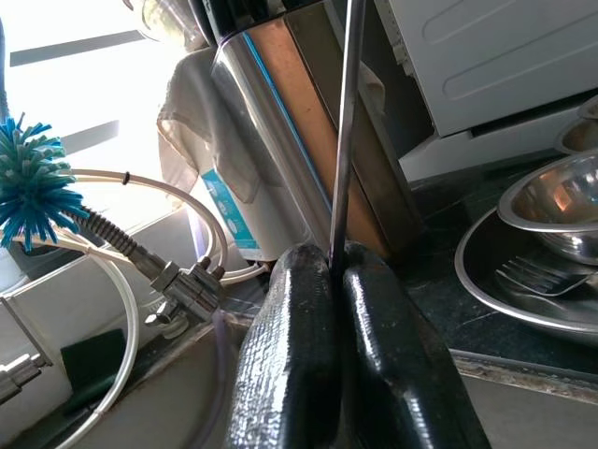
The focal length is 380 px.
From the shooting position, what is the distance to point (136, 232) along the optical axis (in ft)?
1.49

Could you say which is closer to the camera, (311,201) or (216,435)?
(311,201)

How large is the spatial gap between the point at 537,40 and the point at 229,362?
1.758 ft

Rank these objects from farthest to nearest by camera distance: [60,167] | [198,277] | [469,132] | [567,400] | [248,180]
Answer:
[469,132] > [248,180] > [198,277] > [60,167] > [567,400]

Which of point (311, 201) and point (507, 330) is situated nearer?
point (507, 330)

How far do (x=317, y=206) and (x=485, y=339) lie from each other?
0.17 metres

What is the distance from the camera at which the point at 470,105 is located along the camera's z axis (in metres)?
0.54

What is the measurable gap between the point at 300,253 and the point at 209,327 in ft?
1.28

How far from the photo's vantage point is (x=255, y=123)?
1.075 feet

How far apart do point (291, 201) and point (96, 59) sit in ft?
1.09

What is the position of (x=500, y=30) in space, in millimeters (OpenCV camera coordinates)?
(252, -244, 476)

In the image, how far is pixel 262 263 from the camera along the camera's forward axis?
454mm

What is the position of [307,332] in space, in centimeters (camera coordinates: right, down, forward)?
(0.1, 1.8, 6.0)

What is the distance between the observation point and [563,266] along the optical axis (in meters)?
0.22

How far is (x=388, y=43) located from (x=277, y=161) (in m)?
0.42

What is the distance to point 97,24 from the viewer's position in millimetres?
486

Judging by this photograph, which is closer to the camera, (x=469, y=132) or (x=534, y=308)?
(x=534, y=308)

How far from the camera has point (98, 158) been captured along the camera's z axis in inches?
18.54

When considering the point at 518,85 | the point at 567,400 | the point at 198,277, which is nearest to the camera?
the point at 567,400

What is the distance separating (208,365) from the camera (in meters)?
0.43

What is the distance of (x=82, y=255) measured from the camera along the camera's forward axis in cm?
43.5

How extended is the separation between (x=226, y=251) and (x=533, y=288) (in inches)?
10.25

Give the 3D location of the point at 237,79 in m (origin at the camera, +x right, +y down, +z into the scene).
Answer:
(-0.054, -0.121, 0.318)
